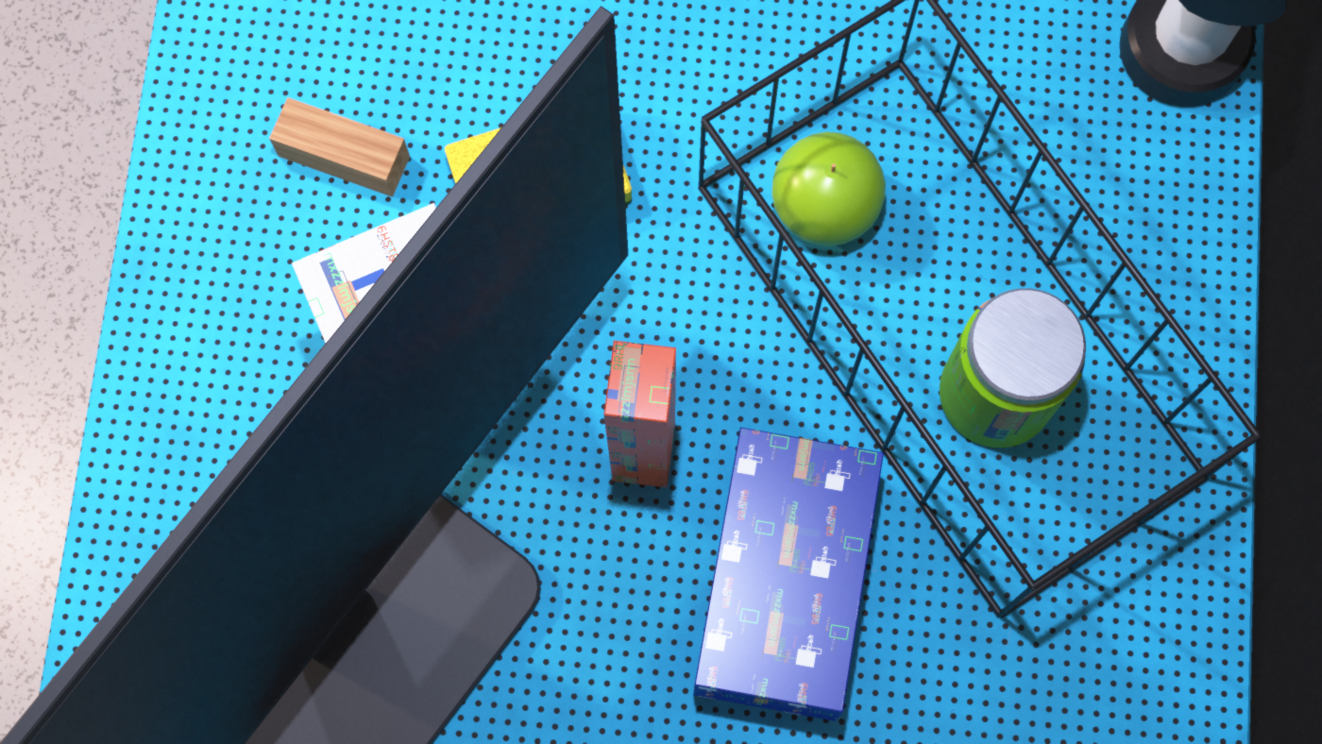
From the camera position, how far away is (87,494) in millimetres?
1380

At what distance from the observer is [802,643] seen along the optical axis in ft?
4.22

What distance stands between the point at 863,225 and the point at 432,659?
16.20 inches

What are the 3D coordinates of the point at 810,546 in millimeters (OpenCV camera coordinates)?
(96, 112, 1303)

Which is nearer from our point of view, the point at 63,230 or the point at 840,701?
the point at 840,701

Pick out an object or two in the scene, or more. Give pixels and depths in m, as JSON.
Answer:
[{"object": "box", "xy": [640, 413], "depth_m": 1.193}, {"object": "monitor", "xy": [373, 475], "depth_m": 1.114}]

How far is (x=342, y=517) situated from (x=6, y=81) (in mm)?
1390

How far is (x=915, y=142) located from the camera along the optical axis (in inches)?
56.80

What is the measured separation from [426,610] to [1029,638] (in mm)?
403

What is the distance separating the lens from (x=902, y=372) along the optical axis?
140.0cm

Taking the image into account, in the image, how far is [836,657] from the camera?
1.28m

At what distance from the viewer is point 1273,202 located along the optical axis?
1735mm

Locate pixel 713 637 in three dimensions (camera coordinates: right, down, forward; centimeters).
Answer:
(3.3, 16.9, 128.9)

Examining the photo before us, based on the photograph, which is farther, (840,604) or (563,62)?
(840,604)

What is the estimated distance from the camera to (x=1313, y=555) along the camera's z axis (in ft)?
5.03

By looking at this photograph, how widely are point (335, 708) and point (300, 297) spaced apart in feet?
0.94

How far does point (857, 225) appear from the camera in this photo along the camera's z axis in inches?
54.08

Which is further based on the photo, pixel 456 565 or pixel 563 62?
pixel 456 565
